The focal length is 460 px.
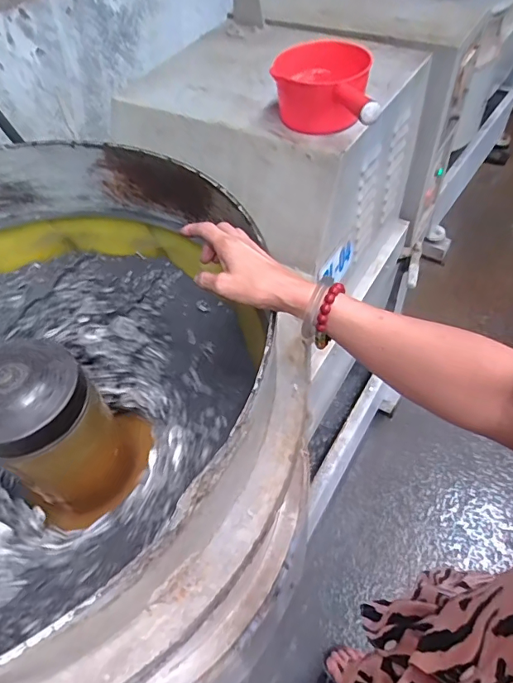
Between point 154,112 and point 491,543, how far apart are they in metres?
1.56

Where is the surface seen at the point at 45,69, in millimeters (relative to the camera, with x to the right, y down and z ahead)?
(-696, -898, 1529)

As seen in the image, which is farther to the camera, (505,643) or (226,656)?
(226,656)

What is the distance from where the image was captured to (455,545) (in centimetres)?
149.8

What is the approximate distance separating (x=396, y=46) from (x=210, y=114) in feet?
1.38

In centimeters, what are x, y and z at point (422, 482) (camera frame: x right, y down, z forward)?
(58.8, 50.0, 163.9)

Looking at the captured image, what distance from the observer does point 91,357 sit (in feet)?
2.82

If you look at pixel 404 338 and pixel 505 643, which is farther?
pixel 404 338

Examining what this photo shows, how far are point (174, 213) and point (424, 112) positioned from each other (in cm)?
62.0

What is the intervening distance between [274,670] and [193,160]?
1.38 m

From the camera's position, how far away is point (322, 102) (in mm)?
672

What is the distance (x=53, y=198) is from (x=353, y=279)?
69.9cm

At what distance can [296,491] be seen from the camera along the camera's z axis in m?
0.75

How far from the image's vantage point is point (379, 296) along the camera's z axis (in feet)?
4.55

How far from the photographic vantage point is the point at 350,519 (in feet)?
5.17

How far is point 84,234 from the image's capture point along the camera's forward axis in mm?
835

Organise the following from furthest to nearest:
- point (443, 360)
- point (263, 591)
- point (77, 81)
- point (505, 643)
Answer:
point (77, 81), point (263, 591), point (443, 360), point (505, 643)

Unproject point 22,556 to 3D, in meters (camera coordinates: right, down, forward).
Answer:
(-0.320, 0.294, 0.634)

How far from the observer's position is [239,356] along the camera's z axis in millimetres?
682

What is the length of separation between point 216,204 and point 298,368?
0.26 meters

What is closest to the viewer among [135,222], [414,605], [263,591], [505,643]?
[505,643]

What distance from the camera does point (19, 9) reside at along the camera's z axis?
1.39 meters

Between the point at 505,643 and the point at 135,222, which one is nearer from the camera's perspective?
the point at 505,643
